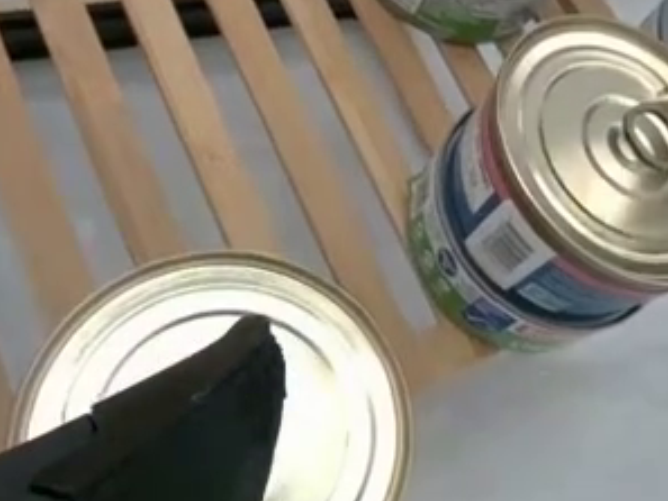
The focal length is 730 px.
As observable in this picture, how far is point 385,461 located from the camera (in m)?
0.178

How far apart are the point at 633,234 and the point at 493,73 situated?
12.8 centimetres

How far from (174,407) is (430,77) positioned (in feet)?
0.742

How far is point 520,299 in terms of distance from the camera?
21.0cm

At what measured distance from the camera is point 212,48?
29.9 centimetres

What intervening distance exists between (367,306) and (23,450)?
169 millimetres

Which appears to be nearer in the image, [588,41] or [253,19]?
[588,41]

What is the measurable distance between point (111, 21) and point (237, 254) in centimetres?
12.8

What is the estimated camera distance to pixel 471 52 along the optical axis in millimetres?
291

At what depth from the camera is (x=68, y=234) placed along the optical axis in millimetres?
225

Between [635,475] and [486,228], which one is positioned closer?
[486,228]

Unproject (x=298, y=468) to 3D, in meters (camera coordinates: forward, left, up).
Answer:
(0.173, 0.007, -0.050)

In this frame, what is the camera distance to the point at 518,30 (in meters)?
0.293

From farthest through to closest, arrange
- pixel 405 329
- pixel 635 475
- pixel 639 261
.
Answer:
pixel 635 475 → pixel 405 329 → pixel 639 261

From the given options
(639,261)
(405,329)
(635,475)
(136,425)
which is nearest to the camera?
(136,425)

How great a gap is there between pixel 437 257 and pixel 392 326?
27 millimetres

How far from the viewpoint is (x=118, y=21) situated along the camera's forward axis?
0.270 m

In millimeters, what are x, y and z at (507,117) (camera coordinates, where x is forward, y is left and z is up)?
(189, -46, 35)

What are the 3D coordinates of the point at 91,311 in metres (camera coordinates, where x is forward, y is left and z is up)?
(0.173, 0.052, -0.013)

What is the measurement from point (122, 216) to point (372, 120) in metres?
0.093

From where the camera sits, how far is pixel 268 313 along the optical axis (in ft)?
0.605

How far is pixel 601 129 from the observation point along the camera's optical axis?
0.196m
